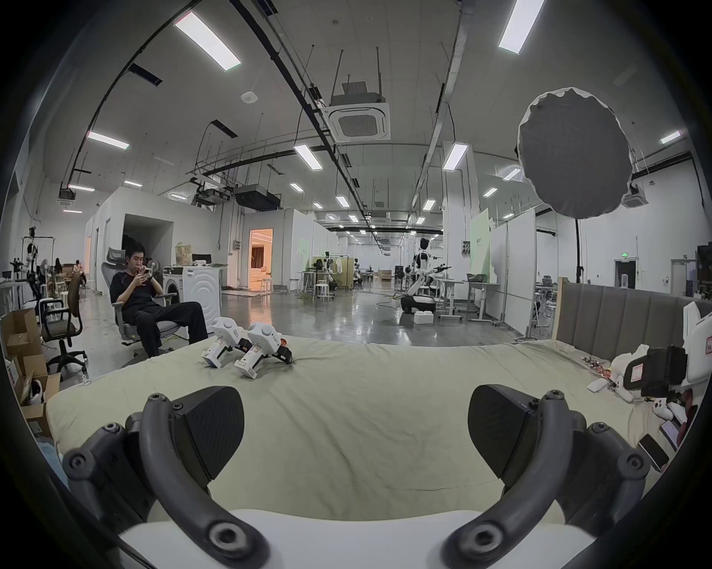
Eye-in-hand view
Query: what depth is the surface at (233, 377) at
Result: Approx. 0.58 m
Query: Estimate depth: the surface at (378, 327).
Result: Approx. 3.22 m
Query: How far is it from the surface at (233, 377) over to the surface at (536, 261)?
Result: Approx. 3.09 m
Query: Compare the depth of the surface at (536, 261) and the surface at (460, 150). Which is farther?
Result: The surface at (460, 150)
Query: Can you estimate how far the surface at (179, 212) is from the surface at (323, 156)?
Result: Approx. 4.85 m
Query: The surface at (323, 156) — depth?
Result: Approx. 5.44 m
